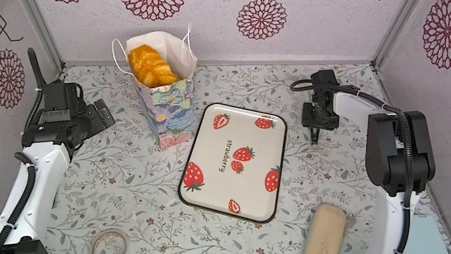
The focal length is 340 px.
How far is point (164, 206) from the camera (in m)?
0.906
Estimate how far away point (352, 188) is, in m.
0.937
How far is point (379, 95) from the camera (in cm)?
115.5
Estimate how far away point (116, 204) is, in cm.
90.7
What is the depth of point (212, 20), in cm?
115.3
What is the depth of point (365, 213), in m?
0.892
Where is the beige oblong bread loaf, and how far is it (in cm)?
(326, 228), 83.8 cm
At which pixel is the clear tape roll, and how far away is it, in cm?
(110, 245), 84.3 cm
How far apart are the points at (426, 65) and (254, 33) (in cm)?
54.1
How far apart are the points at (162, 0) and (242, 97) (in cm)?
41.2
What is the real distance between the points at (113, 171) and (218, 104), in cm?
38.8
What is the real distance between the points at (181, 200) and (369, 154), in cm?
49.1
